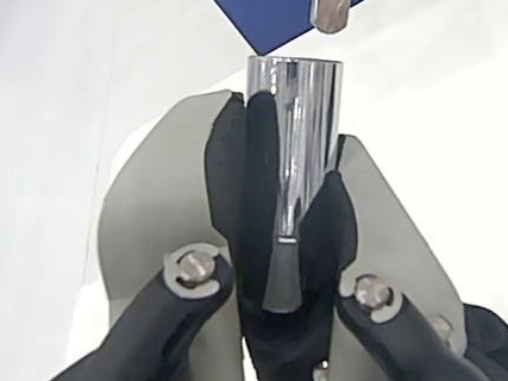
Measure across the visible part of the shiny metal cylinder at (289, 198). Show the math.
Physical size: about 5.0 cm
Edge pixels: (285, 311), (294, 58)
Apparent size = sqrt((294 - 285)^2 + (311 - 58)^2) = 253 px
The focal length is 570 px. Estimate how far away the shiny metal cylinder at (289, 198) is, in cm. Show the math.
Distance = focal length * physical size / apparent size = 570 * 5.0 / 253 = 11.3 cm
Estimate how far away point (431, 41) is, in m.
0.541
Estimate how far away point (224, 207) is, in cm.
10.3
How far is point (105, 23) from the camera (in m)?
2.504
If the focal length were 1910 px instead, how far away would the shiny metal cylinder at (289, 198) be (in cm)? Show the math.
Distance = focal length * physical size / apparent size = 1910 * 5.0 / 253 = 37.7 cm
